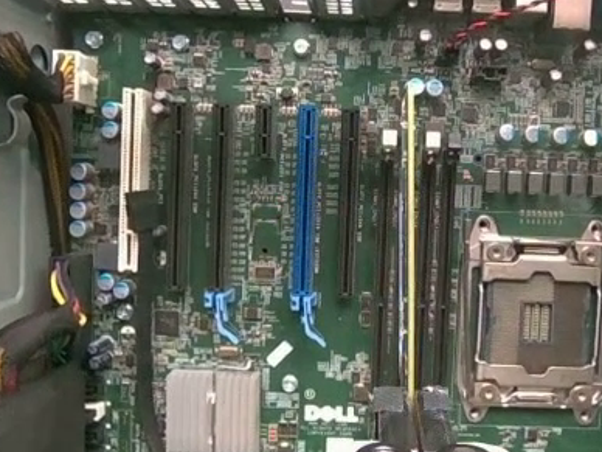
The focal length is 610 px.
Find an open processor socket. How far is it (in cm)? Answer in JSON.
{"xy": [536, 323], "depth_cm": 30.2}
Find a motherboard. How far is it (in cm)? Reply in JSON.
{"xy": [267, 376], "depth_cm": 30.3}
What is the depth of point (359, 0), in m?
0.263
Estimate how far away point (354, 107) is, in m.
0.298
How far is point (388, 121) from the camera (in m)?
0.299
